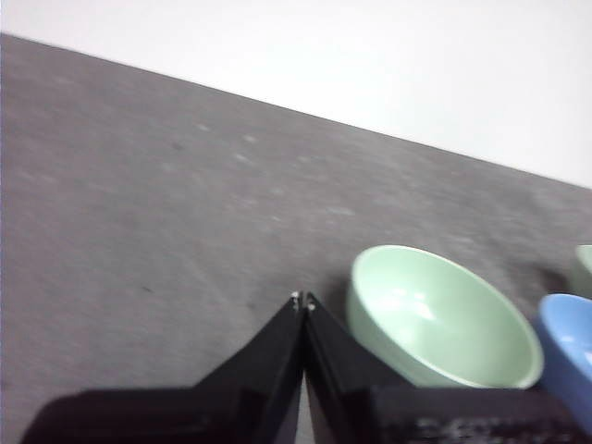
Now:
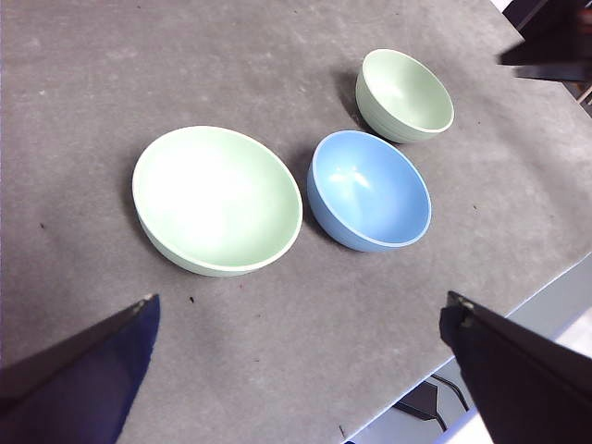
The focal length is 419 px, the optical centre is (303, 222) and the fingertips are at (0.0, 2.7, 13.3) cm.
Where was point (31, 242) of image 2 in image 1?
[239, 316]
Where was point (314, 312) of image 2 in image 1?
out of view
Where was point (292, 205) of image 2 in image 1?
[522, 347]
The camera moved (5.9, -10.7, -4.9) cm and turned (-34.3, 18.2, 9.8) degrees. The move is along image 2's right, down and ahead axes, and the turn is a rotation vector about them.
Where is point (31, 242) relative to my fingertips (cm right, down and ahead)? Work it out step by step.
In image 1: (239, 316)
Lens distortion: small
With the camera's turn undone = (239, 316) rotated by (34.3, -18.2, -9.8) degrees = (77, 76)
Parallax in y = 76 - 242 = -166 px
Pixels from centre = 76 - 222 = -146 px
Depth = (focal length * move down - pixels from centre * move ahead) / parallax = (419 * (-10.7) - (-146) * (-4.9)) / (-166) = (-4483.3 - 715.4) / (-166) = -5198.7 / (-166) = 31.3 cm
Right of the camera: about -20.1 cm
Down from the camera: about 1.5 cm
From the fingertips = (right, down, depth) - fingertips = (-20.1, 1.5, 31.3) - (0.0, 2.7, 13.3) = (-20.1, -1.2, 18.0) cm
Between the fingers? no
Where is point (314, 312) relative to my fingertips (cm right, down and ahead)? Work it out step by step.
In image 1: out of view, so can't triangulate
Depth by eye: about 38.4 cm
Right of the camera = (x - centre x) * depth / focal length = (314 - 303) * 38.4 / 419 = 1.0 cm
Down from the camera = (y - centre y) * depth / focal length = (312 - 222) * 38.4 / 419 = 8.2 cm
From the fingertips = (right, down, depth) - fingertips = (1.0, 8.2, 38.4) - (0.0, 2.7, 13.3) = (1.0, 5.5, 25.1) cm
Between the fingers? no
